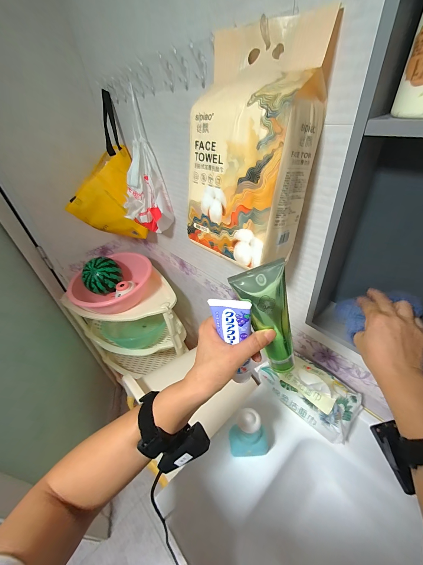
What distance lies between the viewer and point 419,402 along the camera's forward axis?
258 mm

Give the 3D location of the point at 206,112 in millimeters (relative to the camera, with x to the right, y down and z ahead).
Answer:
(-9, -278, 380)

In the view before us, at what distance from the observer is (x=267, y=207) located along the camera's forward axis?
0.351 meters

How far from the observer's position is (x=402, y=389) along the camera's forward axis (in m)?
0.272

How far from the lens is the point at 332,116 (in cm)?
34.2

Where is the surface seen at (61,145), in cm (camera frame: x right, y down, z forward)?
(-56.3, -51.4, 87.0)

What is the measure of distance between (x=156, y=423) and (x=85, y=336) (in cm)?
99.3

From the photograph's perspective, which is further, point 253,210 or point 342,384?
point 342,384

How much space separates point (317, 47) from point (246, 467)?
74.1 cm

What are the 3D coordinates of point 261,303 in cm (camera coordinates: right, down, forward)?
(5.4, 2.2, 25.1)

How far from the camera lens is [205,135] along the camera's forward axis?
394 mm

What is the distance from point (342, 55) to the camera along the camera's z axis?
302 mm

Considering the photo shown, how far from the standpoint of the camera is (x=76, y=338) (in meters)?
1.090

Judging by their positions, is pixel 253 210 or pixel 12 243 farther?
pixel 12 243

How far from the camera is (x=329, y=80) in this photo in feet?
1.050

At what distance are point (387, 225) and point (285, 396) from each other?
42.7cm

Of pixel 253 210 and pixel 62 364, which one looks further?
pixel 62 364

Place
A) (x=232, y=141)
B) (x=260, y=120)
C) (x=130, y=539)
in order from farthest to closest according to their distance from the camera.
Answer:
(x=130, y=539) → (x=232, y=141) → (x=260, y=120)

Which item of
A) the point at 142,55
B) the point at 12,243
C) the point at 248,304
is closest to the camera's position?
the point at 248,304

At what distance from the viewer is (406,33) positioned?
21.1cm

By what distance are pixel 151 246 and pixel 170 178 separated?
0.402 meters

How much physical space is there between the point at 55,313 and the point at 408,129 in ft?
4.057

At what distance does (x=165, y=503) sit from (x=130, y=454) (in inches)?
12.43
